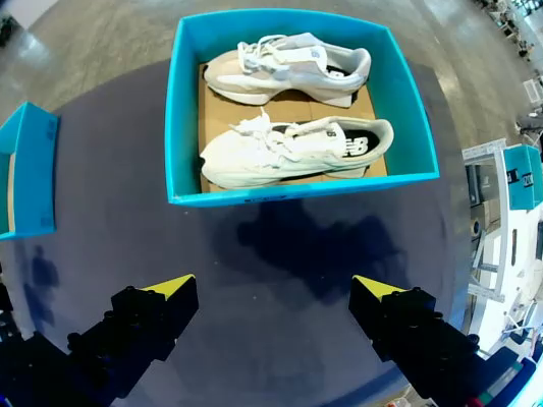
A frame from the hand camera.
**camera to point (442,204) distance pls
A: 15.8 in
B: 30.0 in
C: 108.2 in
D: 57.0 in**
A

**Find the depth of point (222,370).
A: 6.2 in
B: 13.5 in**
B

**Along the viewing direction, how far away is point (389,272)?
A: 3.7 in
B: 15.0 in
C: 6.0 in
D: 9.5 in**
B

**what is distance of point (458,231) to the camera
A: 26.6 in
B: 16.1 in**
B

**What's the length of the vector from point (222,370) to point (317,57)?
A: 85.6 in
B: 24.0 in
C: 45.3 in
D: 12.7 in**
B

**Which is closer to where the photo was taken from, point (297,113) or point (235,61)?
A: point (235,61)
B: point (297,113)**
A

